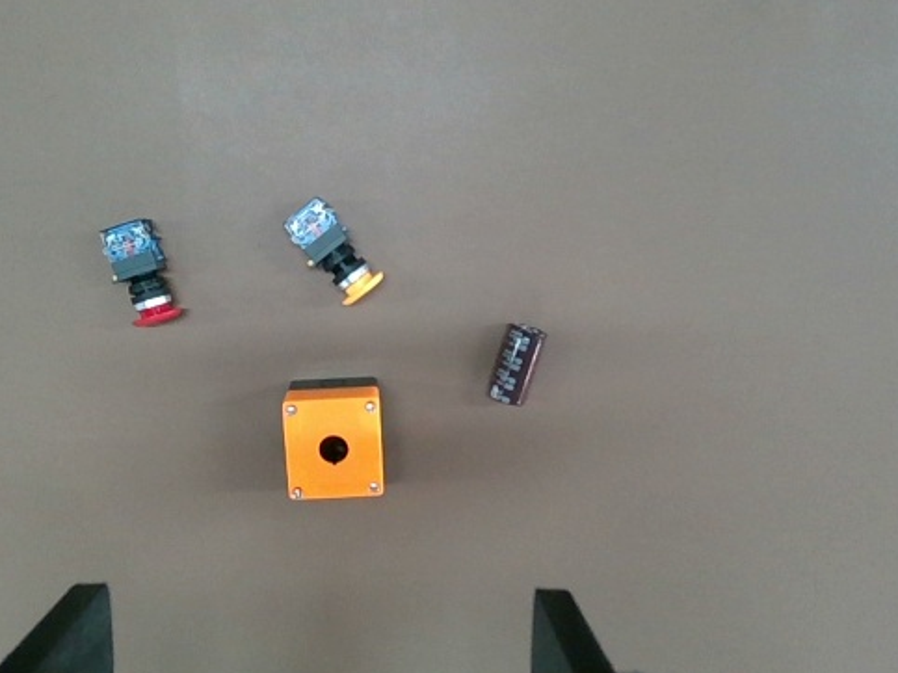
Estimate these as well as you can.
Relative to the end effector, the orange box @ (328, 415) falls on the left.
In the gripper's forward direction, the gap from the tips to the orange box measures 14.4 inches.
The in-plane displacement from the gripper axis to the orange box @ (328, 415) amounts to 0.8 inches left and 1.4 inches down.
